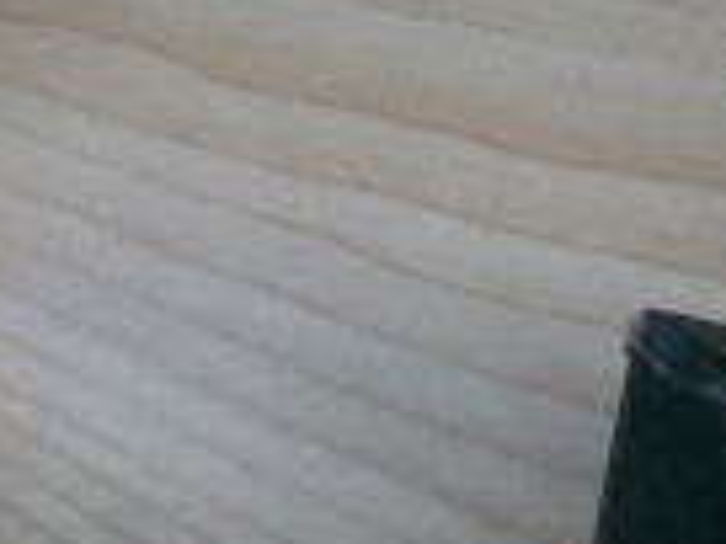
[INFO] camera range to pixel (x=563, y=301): 5.3 inches
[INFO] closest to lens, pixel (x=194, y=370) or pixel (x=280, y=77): pixel (x=194, y=370)
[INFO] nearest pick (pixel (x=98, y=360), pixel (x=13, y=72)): pixel (x=98, y=360)
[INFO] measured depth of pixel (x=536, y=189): 5.7 inches
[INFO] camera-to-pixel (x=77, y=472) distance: 4.9 inches
